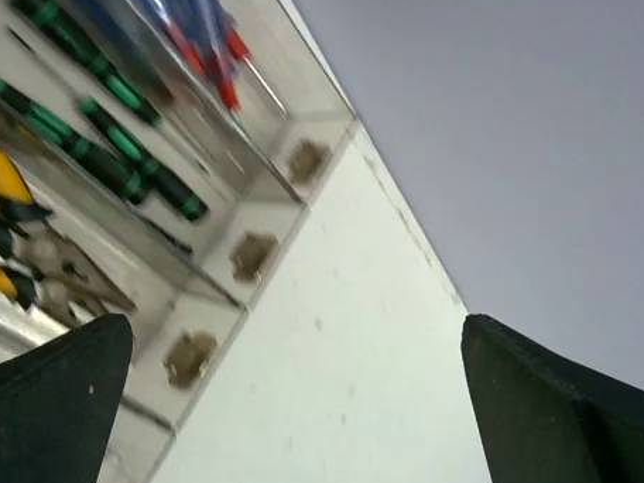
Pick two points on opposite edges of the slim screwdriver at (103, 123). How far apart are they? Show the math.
Real size: about 14.1 cm
Edges: (11, 35), (201, 217)
Size in the image = sqrt((201 - 11)^2 + (217 - 35)^2) = 263 px
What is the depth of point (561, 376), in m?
0.095
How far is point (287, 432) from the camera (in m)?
0.466
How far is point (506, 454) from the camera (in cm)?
11.5
